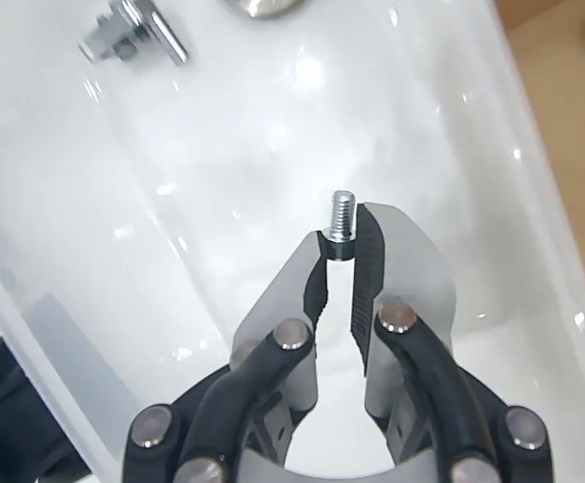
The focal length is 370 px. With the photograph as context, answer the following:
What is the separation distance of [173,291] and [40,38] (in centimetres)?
17.5

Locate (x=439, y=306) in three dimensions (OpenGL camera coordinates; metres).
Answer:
(0.036, -0.017, -0.088)

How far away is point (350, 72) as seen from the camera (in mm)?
175

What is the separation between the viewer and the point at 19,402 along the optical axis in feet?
2.113

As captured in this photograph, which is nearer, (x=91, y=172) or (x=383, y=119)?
(x=383, y=119)

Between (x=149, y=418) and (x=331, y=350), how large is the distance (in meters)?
0.166

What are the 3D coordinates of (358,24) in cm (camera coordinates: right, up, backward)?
(3.0, 10.3, -16.5)

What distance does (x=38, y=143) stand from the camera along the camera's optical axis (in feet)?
0.842

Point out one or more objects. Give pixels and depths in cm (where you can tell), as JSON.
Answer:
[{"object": "clip", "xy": [131, 35], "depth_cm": 19.4}, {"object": "clear tub", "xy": [428, 63]}]

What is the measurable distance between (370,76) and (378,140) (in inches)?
1.26

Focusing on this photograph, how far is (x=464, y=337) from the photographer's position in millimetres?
200

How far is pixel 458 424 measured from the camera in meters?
0.063

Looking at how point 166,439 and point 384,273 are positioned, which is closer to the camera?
point 166,439

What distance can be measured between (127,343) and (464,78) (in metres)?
0.274

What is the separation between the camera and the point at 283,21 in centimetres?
17.7

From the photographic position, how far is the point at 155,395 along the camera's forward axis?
11.43 inches

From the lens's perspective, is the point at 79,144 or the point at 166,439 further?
the point at 79,144

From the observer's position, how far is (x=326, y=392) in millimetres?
243
